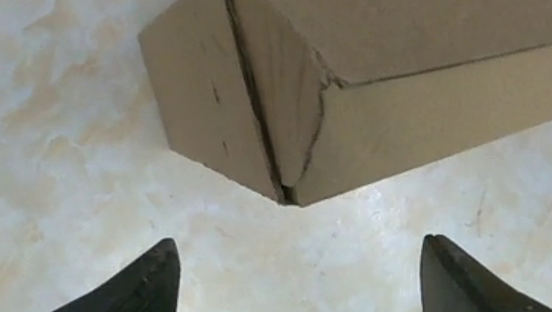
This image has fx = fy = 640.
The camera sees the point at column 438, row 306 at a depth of 12.4 cm.
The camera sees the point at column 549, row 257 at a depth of 40.4 cm.
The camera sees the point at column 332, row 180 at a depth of 16.2 cm.
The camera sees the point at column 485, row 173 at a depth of 38.9 cm.
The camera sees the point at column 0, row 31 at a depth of 31.1 cm.
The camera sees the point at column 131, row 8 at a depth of 32.8 cm.
